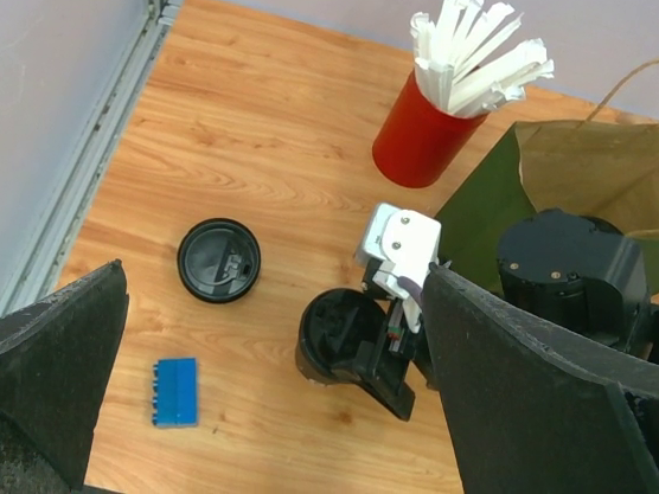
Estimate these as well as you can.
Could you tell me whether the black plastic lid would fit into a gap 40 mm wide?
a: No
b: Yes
a
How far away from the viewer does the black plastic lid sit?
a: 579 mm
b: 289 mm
a
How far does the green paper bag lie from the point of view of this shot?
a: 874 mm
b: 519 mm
b
